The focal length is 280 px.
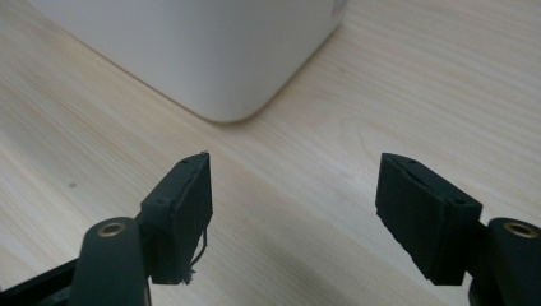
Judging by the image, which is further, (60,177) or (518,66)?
(518,66)

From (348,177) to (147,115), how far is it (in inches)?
5.79

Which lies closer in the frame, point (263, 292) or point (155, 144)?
point (263, 292)

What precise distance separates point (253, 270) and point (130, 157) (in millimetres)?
109

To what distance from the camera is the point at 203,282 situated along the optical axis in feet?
0.483

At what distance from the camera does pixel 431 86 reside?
0.682ft

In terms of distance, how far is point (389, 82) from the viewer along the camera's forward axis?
0.689 feet

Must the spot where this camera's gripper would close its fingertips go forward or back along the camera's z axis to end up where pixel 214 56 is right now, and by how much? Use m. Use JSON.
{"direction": "forward", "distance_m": 0.021}

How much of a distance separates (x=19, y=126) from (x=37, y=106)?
19 mm

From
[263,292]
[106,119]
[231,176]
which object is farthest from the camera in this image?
[106,119]

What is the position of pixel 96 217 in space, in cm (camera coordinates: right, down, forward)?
(-10.4, 3.9, 16.5)

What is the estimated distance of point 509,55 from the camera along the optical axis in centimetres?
22.1

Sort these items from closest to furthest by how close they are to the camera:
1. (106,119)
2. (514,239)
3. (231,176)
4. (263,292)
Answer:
(514,239) < (263,292) < (231,176) < (106,119)

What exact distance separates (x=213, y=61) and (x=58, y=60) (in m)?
0.178

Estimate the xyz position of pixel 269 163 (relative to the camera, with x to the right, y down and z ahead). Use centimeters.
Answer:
(0.0, 0.7, 17.9)

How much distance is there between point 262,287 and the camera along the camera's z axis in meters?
0.145

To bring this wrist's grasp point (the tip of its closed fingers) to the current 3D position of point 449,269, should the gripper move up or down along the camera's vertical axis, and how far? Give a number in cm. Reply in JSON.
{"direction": "down", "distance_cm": 2.4}

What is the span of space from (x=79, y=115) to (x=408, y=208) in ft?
0.724

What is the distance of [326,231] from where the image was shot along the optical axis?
6.23 inches

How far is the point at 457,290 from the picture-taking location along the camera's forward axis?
0.139m

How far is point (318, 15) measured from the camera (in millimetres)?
183

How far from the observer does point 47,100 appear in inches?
8.23

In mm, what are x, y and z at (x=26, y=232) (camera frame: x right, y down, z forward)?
(-143, 47, 162)

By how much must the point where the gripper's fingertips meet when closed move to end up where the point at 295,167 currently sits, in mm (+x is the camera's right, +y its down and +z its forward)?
(7, 3, 65)

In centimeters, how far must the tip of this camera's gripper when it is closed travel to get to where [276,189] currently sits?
6.1

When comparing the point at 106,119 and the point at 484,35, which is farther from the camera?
the point at 484,35

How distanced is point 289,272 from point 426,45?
8.29 inches
